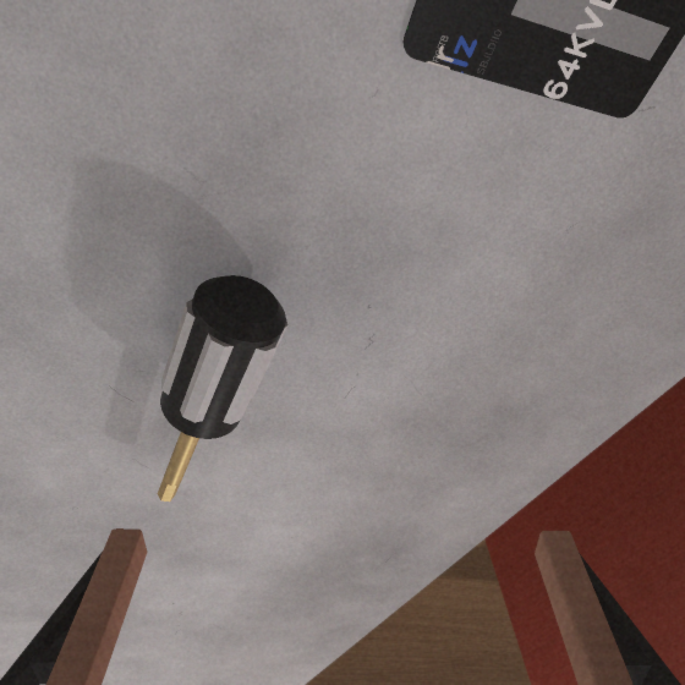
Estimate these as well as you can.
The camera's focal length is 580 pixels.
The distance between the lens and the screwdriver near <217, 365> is 129mm.
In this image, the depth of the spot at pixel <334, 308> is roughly 153mm.
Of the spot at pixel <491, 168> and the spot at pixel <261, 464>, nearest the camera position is the spot at pixel <491, 168>.
